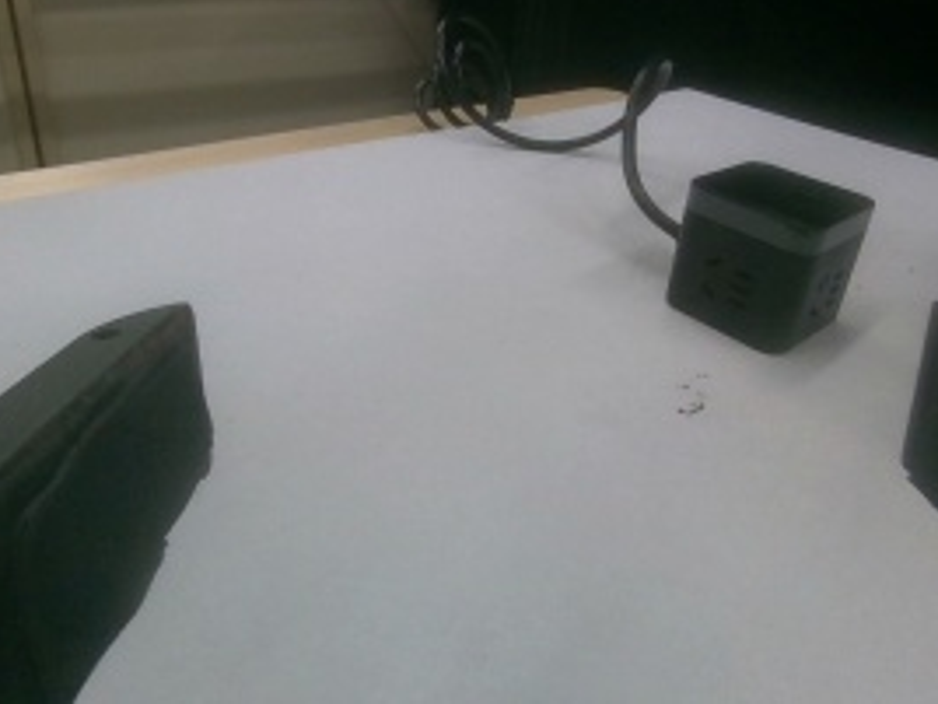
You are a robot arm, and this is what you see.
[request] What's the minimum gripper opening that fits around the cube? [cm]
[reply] roughly 7.1 centimeters
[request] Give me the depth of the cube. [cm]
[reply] That's 29.3 centimeters.
